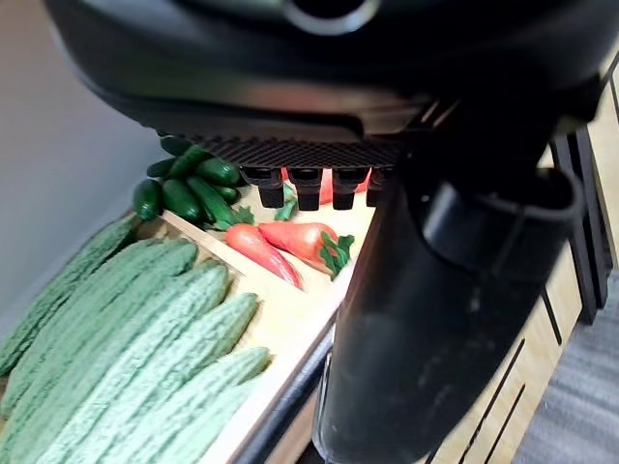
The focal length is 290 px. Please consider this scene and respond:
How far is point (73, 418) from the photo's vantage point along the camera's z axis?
0.26m

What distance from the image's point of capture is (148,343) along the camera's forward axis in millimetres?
272

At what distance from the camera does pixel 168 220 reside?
1.450 ft

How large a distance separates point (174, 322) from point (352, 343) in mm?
260

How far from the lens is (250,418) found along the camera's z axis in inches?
7.00

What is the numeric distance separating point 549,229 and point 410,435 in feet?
0.19

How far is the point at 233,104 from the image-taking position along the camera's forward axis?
0.05m

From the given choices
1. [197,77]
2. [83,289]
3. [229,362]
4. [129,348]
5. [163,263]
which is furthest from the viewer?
[83,289]

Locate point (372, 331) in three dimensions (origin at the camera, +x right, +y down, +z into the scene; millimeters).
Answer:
(11, 19, 66)

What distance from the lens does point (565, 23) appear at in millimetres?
38

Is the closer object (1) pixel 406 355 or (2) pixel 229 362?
(1) pixel 406 355

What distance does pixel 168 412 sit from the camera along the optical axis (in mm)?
212

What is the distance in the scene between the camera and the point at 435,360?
6.1 cm

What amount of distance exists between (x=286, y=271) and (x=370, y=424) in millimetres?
212

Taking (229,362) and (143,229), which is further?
(143,229)

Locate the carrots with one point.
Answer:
(291,242)

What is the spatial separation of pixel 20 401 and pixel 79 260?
21.0cm

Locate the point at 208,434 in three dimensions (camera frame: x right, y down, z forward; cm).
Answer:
(-7.1, 11.9, 18.5)
